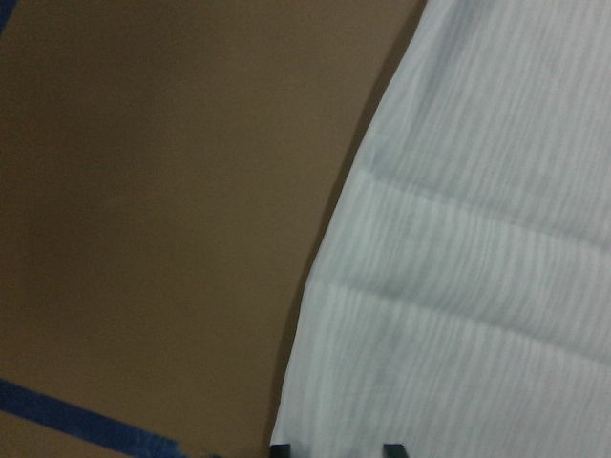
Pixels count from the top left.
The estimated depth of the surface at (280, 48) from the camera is 17.2 centimetres.
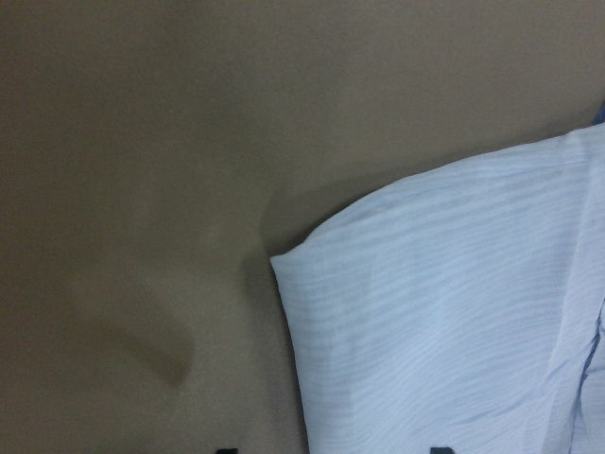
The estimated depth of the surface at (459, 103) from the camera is 18.4 centimetres.
